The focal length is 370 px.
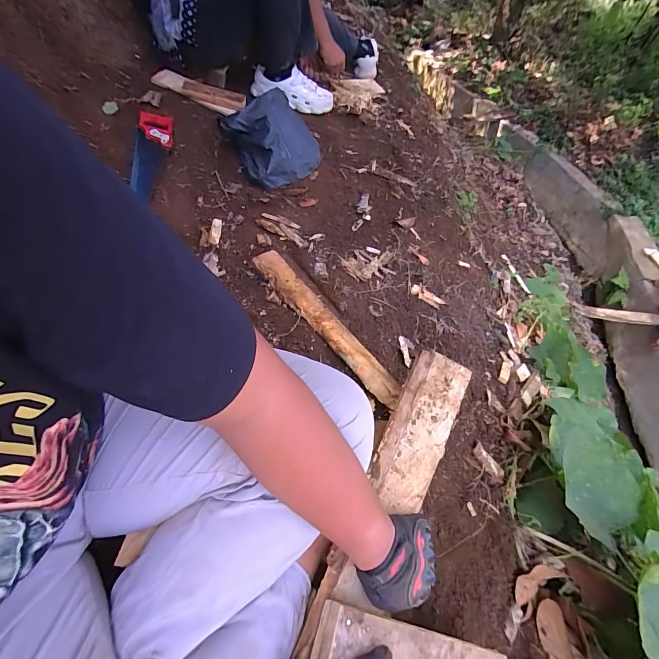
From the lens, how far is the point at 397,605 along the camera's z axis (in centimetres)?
42.8

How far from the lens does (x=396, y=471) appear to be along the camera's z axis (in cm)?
51.6

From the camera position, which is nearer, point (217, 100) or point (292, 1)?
point (292, 1)

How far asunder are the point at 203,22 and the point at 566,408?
1.477 meters

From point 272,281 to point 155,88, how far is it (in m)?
0.849

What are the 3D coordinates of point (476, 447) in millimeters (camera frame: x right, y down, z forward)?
(294, 235, 734)

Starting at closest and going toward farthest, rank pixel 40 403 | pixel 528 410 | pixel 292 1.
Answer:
pixel 40 403 → pixel 528 410 → pixel 292 1

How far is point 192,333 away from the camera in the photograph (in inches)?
9.27

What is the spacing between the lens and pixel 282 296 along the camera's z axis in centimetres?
78.7

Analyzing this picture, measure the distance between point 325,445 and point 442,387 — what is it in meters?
0.298

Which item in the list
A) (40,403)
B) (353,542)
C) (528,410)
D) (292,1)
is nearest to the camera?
(40,403)

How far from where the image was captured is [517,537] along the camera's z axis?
64.8 cm

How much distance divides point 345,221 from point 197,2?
2.520 ft

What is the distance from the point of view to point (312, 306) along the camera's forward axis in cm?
77.1

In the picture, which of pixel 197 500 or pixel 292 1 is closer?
pixel 197 500

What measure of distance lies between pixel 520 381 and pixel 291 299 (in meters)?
0.617

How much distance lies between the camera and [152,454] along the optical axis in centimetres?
39.7

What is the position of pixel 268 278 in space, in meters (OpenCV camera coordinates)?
(-0.136, -0.114, 0.812)

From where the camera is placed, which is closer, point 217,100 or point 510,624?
point 510,624

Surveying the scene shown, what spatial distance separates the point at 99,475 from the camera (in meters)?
0.398

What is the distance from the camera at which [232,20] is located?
3.648ft

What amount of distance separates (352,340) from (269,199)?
0.496m

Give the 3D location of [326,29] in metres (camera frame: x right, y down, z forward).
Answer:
(-0.008, -0.951, 1.163)
